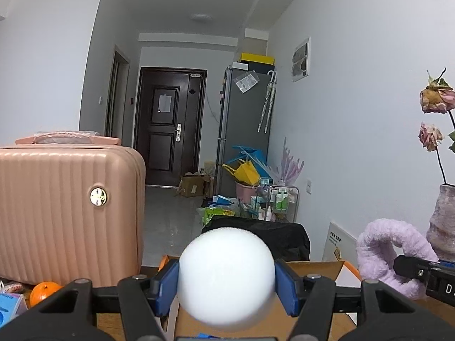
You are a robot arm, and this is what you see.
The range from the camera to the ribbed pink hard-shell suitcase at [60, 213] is 32.4 cm.
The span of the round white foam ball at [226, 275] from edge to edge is 4.8 cm.
